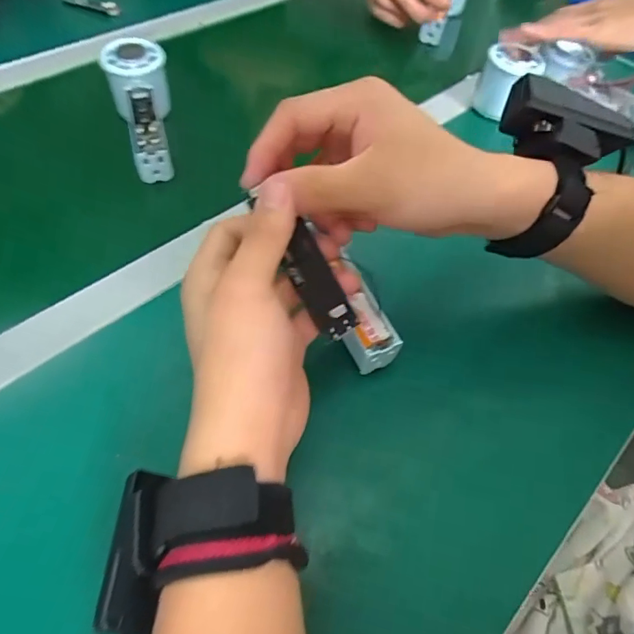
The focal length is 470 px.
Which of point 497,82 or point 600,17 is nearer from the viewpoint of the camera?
point 600,17

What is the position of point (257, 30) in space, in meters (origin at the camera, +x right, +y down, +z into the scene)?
(-0.087, -0.420, 0.688)

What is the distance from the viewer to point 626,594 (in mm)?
362

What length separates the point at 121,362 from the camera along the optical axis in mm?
317

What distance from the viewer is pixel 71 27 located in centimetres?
62.7

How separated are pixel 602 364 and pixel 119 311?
361 millimetres

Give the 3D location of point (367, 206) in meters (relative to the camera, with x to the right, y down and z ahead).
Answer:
(0.025, -0.056, 0.236)

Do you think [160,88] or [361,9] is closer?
[160,88]

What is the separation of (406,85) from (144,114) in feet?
1.563

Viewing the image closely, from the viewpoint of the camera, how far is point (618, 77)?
0.499 meters

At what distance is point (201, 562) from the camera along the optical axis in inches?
7.07

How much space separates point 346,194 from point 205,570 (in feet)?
0.569

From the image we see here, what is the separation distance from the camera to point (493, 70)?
1.566 ft

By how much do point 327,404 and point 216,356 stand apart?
4.34 inches

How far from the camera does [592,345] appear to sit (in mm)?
356

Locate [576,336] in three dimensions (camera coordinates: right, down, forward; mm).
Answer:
(201, 15, 364)

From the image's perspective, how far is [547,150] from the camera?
26.6cm

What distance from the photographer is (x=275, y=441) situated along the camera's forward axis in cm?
21.0

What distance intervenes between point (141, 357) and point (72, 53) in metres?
0.438

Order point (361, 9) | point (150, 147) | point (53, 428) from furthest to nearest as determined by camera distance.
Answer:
point (361, 9)
point (150, 147)
point (53, 428)

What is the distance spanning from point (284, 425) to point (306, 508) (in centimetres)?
7.2

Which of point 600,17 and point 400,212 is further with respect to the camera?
point 600,17

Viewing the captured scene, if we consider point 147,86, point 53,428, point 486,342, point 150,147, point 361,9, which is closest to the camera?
point 53,428
